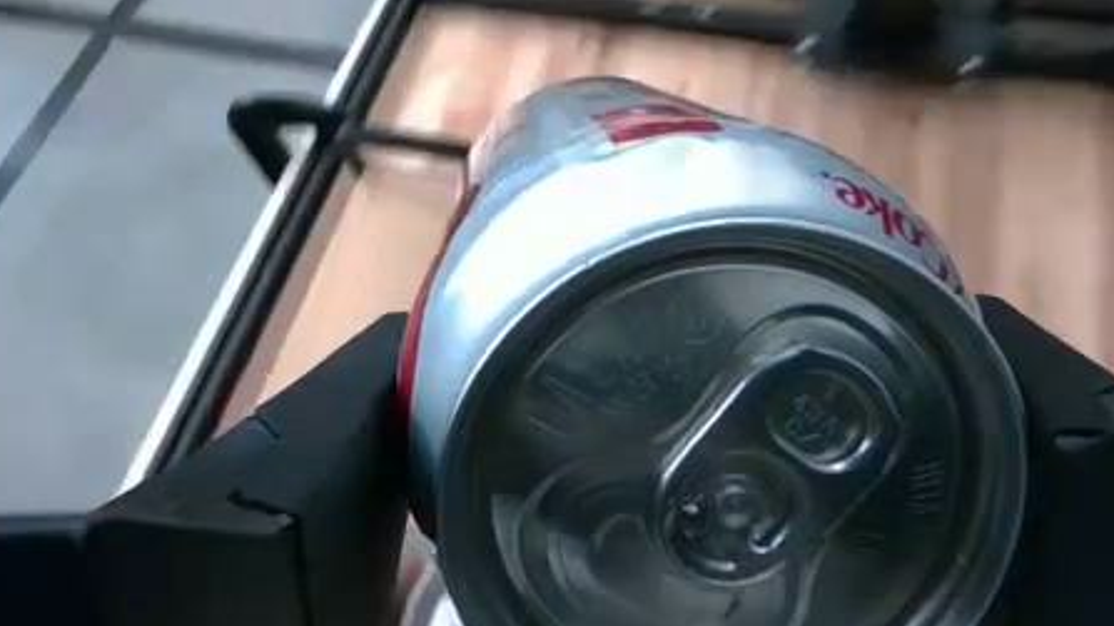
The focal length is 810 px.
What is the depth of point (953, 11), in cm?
53.6
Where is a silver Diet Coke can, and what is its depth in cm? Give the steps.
Location: (714, 382)
Endpoints: (402, 365), (1008, 365)
Apparent span = 1008 − 402 = 606 px
Actual span ≈ 5.9 cm
Depth = focal length × actual span / apparent span = 810 × 5.9 / 606 = 7.9 cm
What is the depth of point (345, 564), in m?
0.08
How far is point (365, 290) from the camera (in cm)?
54.3
